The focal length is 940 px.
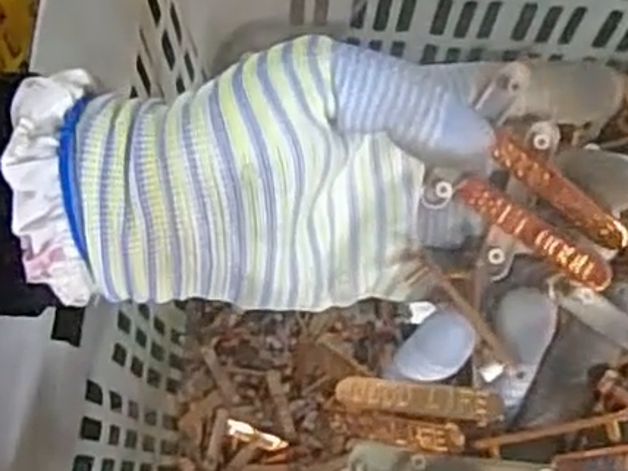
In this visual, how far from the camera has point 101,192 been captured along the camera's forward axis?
0.30 metres

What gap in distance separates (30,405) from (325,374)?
38.6 cm

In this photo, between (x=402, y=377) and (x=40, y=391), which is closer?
(x=402, y=377)

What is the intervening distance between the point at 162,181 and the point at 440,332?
0.348ft

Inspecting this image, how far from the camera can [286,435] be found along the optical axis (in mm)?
749

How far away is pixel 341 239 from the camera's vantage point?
0.33 m

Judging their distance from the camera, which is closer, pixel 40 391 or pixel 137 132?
pixel 137 132

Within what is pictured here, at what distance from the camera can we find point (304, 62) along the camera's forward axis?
0.28 meters

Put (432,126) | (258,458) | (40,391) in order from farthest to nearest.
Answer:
(258,458)
(40,391)
(432,126)

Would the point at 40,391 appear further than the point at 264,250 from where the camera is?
Yes

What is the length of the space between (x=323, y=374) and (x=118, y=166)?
484mm

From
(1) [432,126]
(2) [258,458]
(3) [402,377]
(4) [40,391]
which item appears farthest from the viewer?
(2) [258,458]

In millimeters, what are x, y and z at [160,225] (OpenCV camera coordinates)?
(-49, -3, 297)

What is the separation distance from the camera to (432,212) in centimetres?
33.1

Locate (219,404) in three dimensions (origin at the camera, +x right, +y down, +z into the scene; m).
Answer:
(-0.075, 0.133, 0.739)

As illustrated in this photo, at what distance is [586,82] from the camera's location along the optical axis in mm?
328

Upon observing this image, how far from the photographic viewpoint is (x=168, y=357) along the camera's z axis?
28.15 inches

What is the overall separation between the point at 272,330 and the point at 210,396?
2.84 inches

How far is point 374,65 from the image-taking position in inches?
11.12

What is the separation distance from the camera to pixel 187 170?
11.38 inches

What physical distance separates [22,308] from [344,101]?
140 mm

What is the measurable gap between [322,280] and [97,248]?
0.261ft

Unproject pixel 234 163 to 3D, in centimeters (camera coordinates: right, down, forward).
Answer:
(-2.5, -2.2, 28.6)
